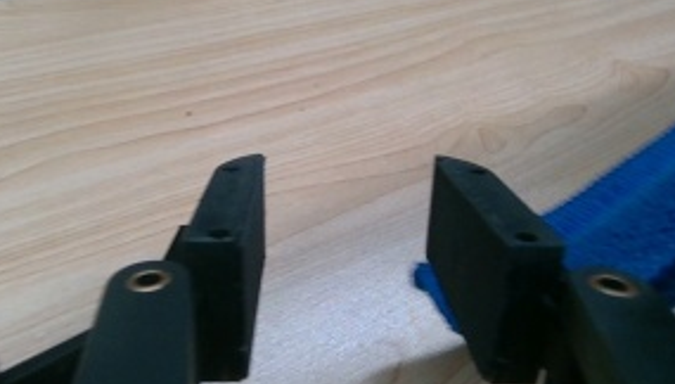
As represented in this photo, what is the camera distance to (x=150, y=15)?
0.25 meters

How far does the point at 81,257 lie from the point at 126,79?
0.09 metres

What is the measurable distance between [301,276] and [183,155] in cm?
6.9

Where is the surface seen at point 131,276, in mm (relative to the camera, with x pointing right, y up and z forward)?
(-29, -12, 70)

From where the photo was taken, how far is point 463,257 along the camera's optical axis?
0.299 feet

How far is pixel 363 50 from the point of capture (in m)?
0.26

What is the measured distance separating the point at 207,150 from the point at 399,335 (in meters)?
0.10

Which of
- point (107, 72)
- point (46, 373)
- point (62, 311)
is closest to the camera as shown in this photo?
point (46, 373)

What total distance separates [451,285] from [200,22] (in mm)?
208

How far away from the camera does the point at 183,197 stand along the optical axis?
185 millimetres

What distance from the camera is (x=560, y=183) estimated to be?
21.6 centimetres

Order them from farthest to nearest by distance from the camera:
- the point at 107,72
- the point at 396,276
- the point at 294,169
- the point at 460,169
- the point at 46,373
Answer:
1. the point at 107,72
2. the point at 294,169
3. the point at 396,276
4. the point at 460,169
5. the point at 46,373

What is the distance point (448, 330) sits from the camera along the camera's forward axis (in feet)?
0.55

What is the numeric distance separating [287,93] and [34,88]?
109 mm

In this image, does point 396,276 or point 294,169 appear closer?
point 396,276

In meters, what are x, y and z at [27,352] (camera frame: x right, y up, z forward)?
(-0.090, -0.046, 0.143)

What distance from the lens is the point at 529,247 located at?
75 mm

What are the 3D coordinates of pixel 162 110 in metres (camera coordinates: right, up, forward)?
(-0.074, 0.035, 0.211)

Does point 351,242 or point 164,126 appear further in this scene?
point 164,126

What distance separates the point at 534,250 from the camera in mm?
75

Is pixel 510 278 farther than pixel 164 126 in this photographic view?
No

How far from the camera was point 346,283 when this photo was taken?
0.17 metres

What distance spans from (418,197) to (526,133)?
0.222 ft
